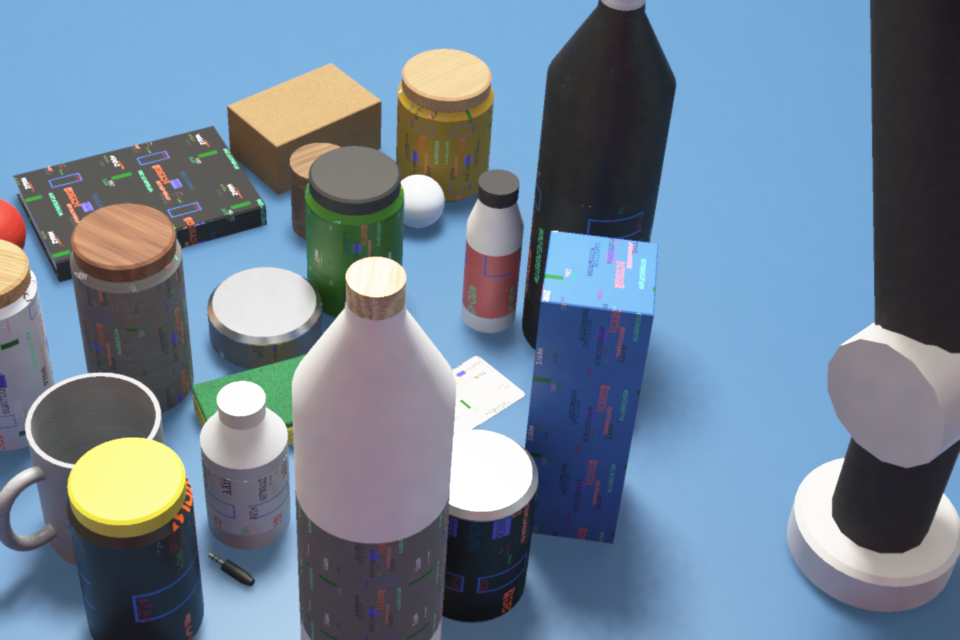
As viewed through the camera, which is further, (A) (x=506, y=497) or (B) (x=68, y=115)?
(B) (x=68, y=115)

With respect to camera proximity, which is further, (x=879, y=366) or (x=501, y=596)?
(x=501, y=596)

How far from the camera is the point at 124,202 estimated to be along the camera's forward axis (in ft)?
4.184

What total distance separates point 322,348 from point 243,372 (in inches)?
13.08

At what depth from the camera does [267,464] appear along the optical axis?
100.1cm

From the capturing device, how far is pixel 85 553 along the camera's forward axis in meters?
0.914

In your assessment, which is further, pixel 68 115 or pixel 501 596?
pixel 68 115

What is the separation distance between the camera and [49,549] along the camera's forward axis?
104.1 centimetres

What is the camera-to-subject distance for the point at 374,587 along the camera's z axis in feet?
2.921

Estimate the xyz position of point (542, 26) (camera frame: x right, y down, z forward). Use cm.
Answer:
(6.1, -28.7, 154.0)

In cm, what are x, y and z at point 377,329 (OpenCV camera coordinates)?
(-5.2, 0.5, 79.3)

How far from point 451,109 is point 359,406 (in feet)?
1.662

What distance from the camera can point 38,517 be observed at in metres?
1.060

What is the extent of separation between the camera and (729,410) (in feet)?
3.840

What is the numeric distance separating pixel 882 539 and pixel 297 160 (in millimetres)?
541

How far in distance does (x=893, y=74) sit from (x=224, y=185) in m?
0.626

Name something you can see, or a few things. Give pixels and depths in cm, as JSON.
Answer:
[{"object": "box", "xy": [588, 379], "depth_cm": 96.8}]

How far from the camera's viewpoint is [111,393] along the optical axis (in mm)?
1033
